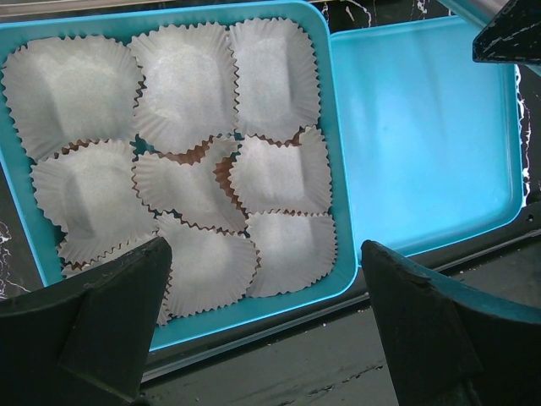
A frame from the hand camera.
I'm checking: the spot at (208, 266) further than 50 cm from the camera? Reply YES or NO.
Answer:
NO
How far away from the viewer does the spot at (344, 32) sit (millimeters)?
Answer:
240
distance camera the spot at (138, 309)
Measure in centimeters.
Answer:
11.2
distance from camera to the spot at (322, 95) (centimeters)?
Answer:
21.7
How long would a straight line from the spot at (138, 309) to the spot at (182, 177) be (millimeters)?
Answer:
114
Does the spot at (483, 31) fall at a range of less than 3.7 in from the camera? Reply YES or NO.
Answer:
NO
